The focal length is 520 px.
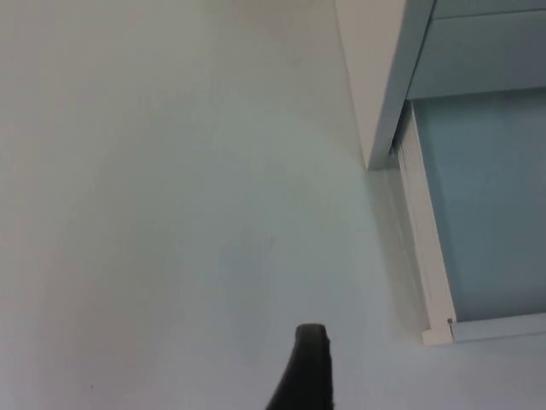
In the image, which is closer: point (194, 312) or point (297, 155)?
point (194, 312)

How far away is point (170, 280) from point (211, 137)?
141 millimetres

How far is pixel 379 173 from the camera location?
459 millimetres

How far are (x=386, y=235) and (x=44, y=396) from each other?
0.291m

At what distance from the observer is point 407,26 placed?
0.301 metres

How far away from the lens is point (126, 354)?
40.2 centimetres

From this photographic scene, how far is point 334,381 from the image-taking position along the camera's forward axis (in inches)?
15.21

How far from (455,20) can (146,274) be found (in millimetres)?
292

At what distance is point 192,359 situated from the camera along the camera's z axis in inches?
15.67

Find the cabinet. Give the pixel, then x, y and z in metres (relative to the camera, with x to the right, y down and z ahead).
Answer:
(375,77), at (0.072, -0.099, 0.380)

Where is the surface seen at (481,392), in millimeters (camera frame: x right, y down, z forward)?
(147, 128, 379)

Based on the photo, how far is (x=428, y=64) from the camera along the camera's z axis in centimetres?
33.6

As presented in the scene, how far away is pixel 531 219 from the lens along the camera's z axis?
0.433m

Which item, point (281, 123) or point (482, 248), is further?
point (281, 123)

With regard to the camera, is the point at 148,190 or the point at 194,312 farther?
the point at 148,190

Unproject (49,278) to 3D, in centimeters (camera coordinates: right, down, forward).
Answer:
(-18.6, 5.2, 43.1)

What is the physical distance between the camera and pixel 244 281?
16.64 inches

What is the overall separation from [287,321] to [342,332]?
0.140 ft
